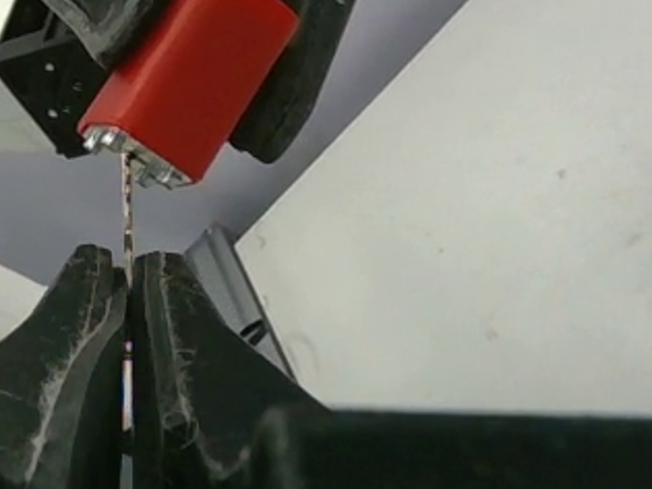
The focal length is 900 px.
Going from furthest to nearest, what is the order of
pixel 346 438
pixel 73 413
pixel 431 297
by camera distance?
pixel 431 297
pixel 73 413
pixel 346 438

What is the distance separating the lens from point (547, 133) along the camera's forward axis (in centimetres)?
67.3

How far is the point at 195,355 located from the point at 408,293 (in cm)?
59.2

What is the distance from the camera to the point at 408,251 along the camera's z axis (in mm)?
705

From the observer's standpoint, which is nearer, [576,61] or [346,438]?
[346,438]

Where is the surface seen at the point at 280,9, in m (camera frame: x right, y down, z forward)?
(-0.007, -0.036, 0.138)

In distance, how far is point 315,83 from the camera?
0.482 ft

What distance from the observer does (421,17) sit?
847 mm

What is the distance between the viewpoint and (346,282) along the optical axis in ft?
2.411

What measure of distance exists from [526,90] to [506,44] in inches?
2.44

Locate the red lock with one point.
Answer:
(189,75)

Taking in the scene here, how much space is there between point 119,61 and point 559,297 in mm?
490

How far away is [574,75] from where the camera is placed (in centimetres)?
68.2

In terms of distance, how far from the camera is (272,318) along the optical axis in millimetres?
774

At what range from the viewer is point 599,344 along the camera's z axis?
0.563 meters

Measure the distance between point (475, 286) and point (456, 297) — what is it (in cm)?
1.5

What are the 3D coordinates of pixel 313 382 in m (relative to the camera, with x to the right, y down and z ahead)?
(-0.012, 0.103, 0.703)

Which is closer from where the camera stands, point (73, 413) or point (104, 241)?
point (73, 413)

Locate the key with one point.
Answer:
(127, 212)
